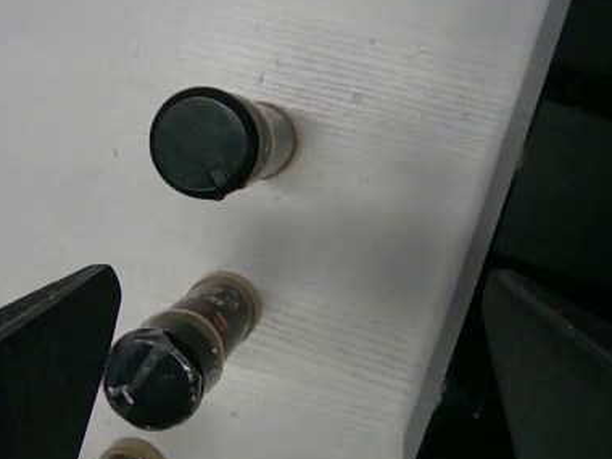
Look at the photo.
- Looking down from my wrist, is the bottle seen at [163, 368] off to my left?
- Yes.
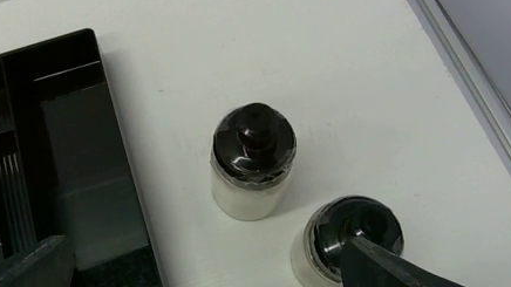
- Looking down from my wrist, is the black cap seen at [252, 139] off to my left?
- No.
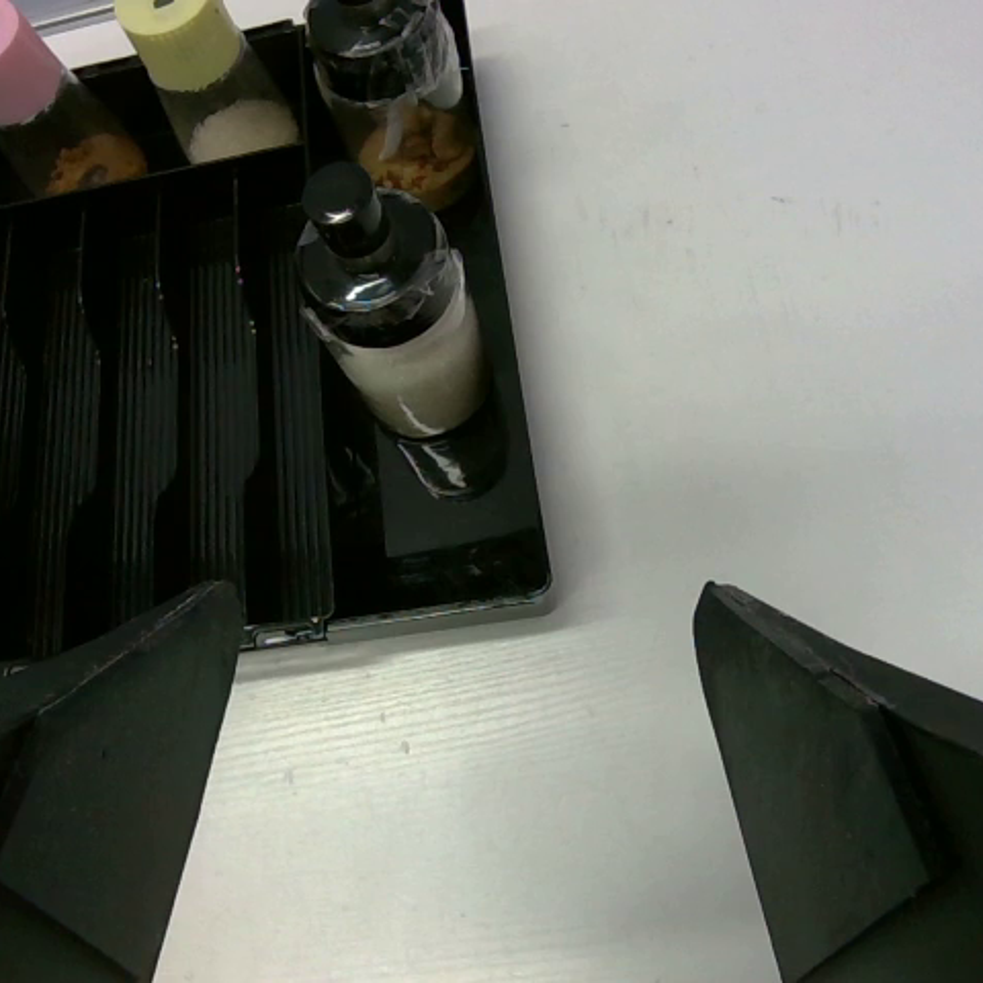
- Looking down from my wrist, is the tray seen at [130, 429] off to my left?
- Yes.
